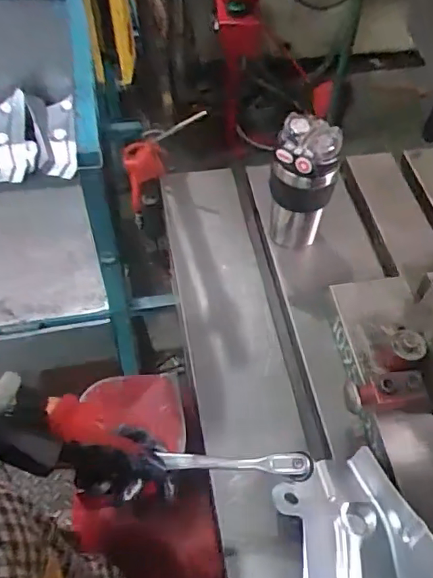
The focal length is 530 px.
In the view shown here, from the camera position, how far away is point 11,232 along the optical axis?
115.3 cm

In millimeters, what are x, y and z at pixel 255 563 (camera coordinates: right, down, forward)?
(39, 273, 517)

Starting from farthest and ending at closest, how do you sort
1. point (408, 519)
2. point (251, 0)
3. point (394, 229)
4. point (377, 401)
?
1. point (251, 0)
2. point (394, 229)
3. point (377, 401)
4. point (408, 519)

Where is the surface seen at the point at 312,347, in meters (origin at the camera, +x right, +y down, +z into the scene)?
(0.121, 0.074, 0.657)

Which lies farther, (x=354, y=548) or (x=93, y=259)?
(x=93, y=259)

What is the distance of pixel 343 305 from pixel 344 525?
0.254m

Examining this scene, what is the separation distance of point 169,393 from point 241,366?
102 mm

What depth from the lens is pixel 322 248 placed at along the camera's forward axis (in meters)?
0.745

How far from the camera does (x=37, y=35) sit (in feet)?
3.634

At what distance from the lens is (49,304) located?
106.8 cm

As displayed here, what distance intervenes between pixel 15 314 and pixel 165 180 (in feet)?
1.514

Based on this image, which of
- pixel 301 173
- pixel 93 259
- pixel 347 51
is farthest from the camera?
pixel 347 51

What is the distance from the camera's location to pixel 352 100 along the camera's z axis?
1.987m

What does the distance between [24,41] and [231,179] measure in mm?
640

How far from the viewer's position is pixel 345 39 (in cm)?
199.3

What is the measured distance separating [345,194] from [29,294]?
0.662 m

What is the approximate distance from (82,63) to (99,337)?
0.583 m

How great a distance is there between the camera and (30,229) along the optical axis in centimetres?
115.9

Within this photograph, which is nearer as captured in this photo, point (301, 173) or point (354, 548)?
point (354, 548)

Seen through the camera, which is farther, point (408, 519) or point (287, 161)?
point (287, 161)

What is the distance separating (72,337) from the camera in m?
1.051

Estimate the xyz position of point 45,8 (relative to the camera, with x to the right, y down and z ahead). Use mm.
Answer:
(-330, -542, 1048)

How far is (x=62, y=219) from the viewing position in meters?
1.166
